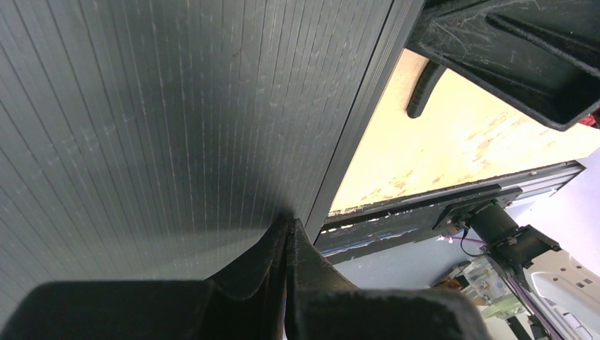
From where this photo was taken, how far away is the surface at [543, 195]?
A: 68.9 cm
B: 131.2 cm
A: 68.9 cm
what is distance of the surface at [524, 144] to the camera
A: 44.8 cm
B: 29.2 cm
A: 44.8 cm
How far would I have to move to get from the surface at [441, 278] to the surface at [396, 229] in a straight line?
A: 119.6 cm
B: 29.0 cm
C: 58.9 cm
C: 58.9 cm
